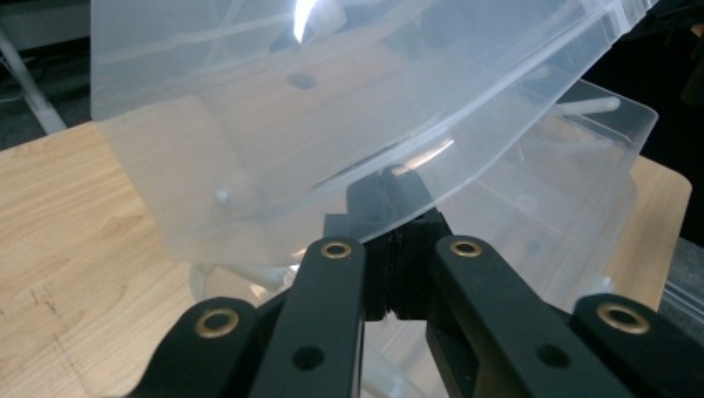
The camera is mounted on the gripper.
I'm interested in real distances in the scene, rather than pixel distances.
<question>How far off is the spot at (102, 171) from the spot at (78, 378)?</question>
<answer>Approx. 22.0 cm</answer>
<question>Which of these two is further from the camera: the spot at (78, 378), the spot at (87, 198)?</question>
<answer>The spot at (87, 198)</answer>
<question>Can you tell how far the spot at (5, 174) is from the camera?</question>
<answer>Approx. 36.6 cm</answer>
